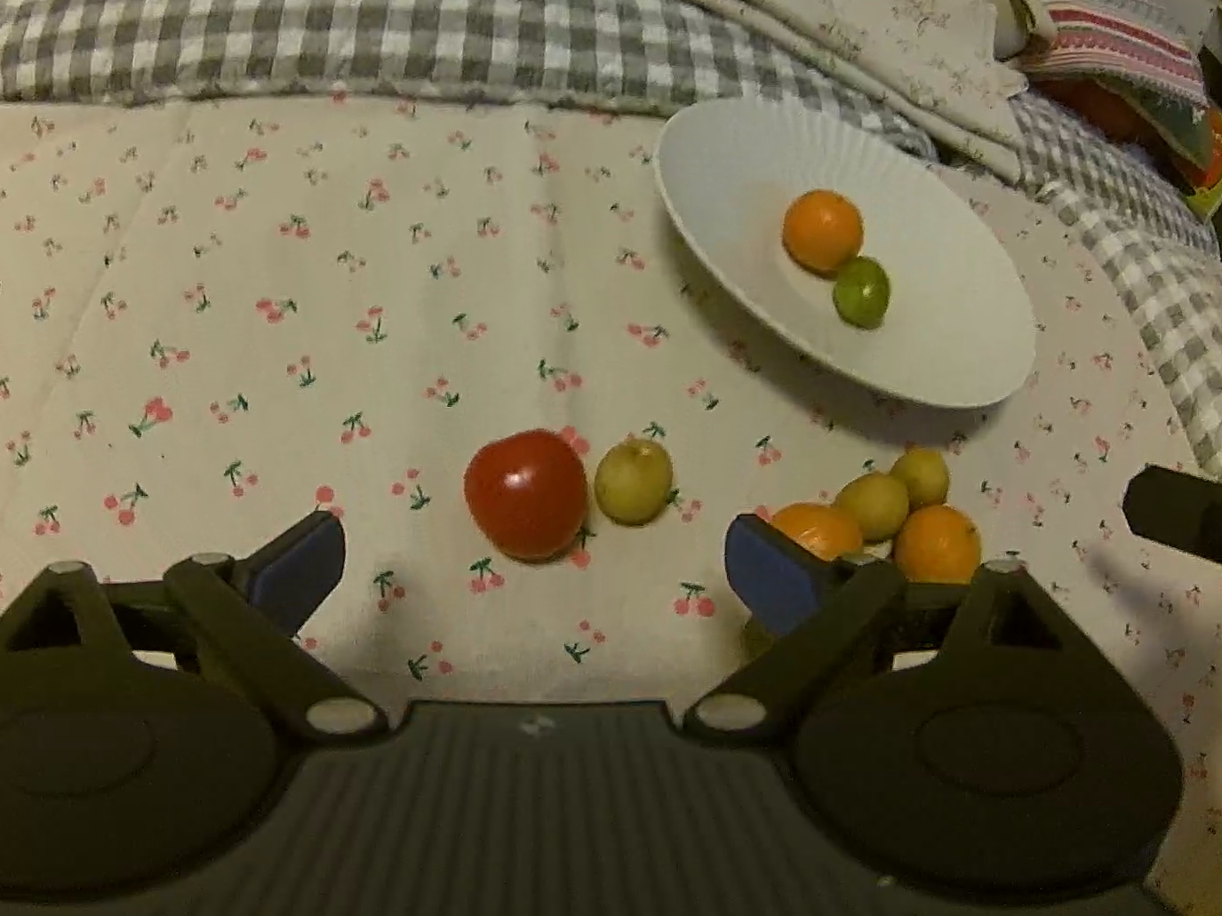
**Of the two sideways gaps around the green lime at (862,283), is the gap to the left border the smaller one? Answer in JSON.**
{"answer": "no"}

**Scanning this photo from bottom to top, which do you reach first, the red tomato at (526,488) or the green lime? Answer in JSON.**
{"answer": "the red tomato"}

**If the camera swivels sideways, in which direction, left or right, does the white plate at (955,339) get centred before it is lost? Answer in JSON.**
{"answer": "right"}

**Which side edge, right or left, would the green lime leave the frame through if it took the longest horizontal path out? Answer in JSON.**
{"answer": "left"}

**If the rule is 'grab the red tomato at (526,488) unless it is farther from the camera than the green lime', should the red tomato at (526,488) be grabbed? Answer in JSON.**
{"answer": "yes"}

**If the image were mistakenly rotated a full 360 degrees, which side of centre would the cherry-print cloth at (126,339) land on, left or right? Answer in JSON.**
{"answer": "left"}

